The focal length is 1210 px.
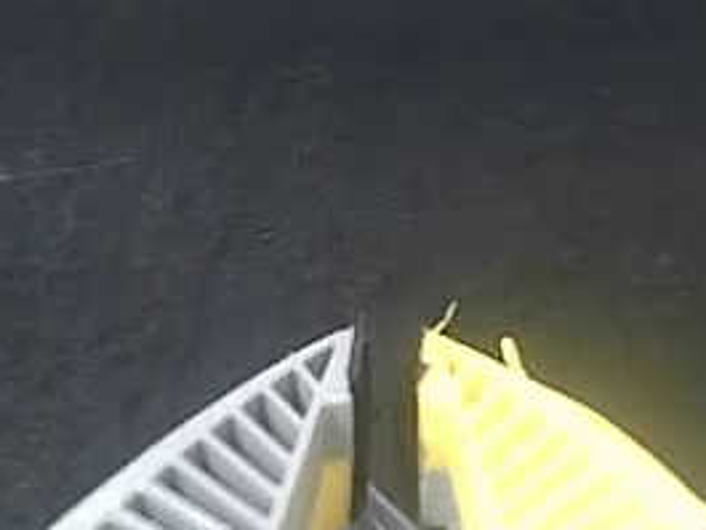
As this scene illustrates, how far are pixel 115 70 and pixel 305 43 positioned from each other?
52mm

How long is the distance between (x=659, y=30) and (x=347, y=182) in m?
0.10

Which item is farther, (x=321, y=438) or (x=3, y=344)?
(x=3, y=344)

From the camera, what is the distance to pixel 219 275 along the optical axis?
286 millimetres

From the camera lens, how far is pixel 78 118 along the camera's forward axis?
1.076 feet

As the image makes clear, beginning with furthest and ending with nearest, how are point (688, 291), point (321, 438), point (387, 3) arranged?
point (387, 3)
point (688, 291)
point (321, 438)

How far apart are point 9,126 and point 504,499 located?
0.823 feet

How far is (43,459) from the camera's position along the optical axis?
0.26 m

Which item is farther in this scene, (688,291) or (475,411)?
(688,291)

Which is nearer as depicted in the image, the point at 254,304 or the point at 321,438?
the point at 321,438

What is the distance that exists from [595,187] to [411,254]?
0.05 metres

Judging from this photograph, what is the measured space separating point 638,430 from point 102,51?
0.19 metres

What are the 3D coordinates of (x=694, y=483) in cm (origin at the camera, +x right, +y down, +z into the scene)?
(6.6, 4.3, 23.7)

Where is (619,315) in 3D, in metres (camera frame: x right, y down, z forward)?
(0.058, 0.011, 0.264)

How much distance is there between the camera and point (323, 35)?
13.48 inches

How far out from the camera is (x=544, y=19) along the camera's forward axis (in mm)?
338

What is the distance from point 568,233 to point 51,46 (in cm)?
16.1

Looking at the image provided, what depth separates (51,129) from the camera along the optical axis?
32.6 cm

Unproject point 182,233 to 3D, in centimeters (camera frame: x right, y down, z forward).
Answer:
(-4.0, -0.8, 29.6)

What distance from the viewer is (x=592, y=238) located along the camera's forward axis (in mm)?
280

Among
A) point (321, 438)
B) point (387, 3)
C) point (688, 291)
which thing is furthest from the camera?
point (387, 3)

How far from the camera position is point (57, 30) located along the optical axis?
0.35m

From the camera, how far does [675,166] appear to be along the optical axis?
29.3 cm
